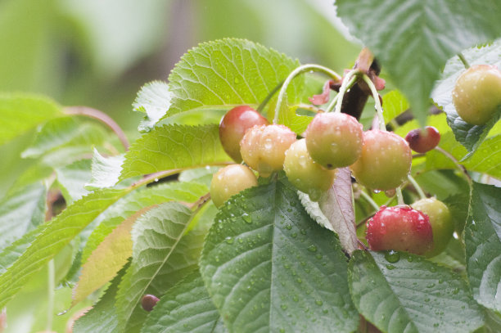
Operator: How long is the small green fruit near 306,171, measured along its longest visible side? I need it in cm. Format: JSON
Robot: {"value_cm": 1.7}
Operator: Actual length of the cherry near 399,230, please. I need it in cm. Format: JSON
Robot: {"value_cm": 2.1}
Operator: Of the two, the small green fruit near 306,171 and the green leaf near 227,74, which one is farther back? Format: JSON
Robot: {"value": "green leaf"}
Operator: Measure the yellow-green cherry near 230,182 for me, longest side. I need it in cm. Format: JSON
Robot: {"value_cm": 1.5}
